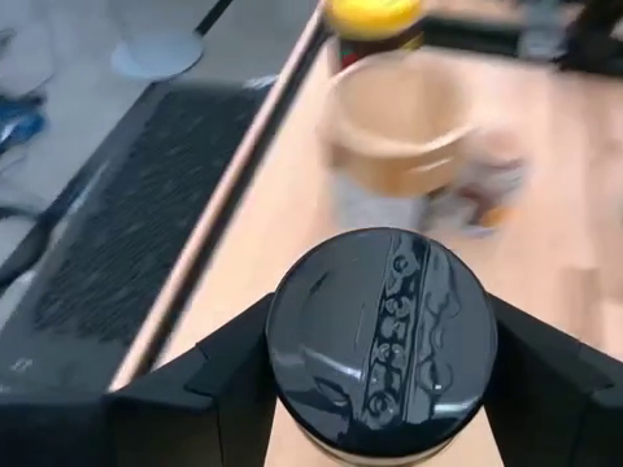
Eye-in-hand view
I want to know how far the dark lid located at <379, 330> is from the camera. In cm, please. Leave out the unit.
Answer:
7.9
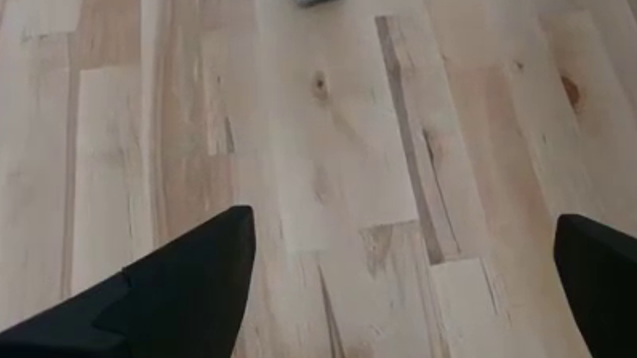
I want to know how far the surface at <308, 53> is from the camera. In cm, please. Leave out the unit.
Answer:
38.9
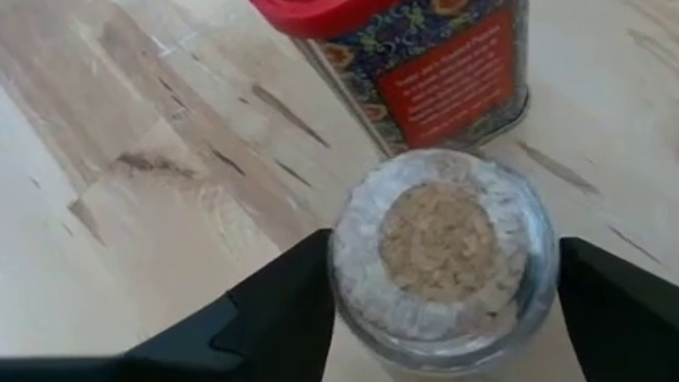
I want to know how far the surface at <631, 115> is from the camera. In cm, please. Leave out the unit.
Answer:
12.8
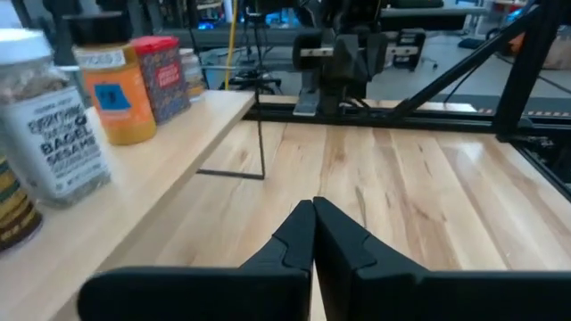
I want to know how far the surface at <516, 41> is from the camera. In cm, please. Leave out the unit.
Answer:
54.3
